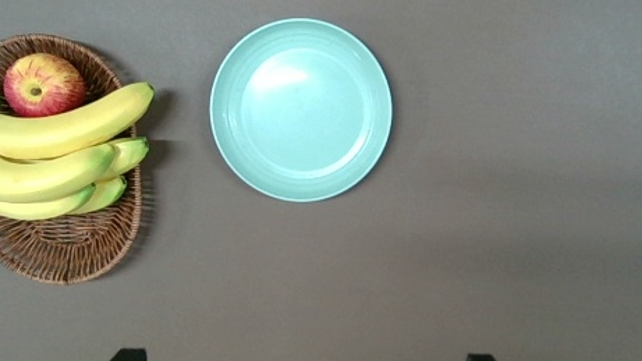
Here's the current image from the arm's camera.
What's the minimum gripper opening that fits around the plate @ 300,110 (centimeters)? Round it. 20
